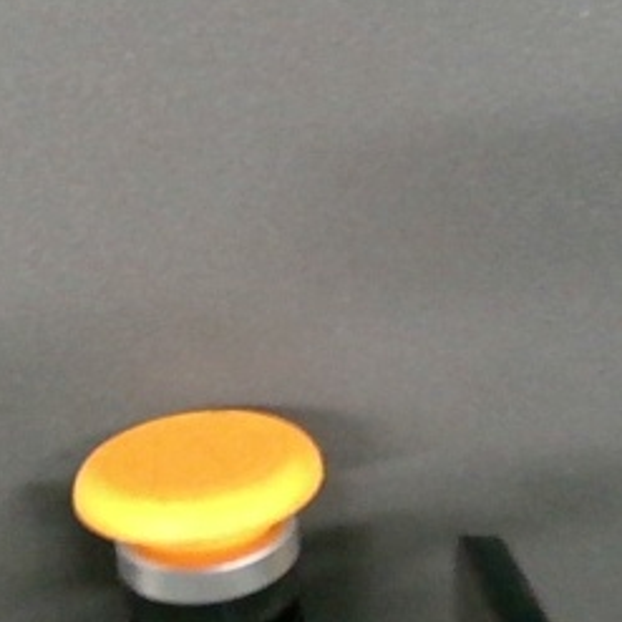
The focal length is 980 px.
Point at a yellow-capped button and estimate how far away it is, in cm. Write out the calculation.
Pixel: (195, 487)
Endpoints: (86, 524), (315, 448)
Apparent span = √((315 − 86)² + (524 − 448)²) = 241 px
Physical span ≈ 3.7 cm
Distance = focal length × physical span ÷ apparent span = 980 × 3.7 ÷ 241 = 15.0 cm
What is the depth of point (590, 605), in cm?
17.7
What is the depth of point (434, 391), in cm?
17.2
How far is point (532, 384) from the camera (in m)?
0.171
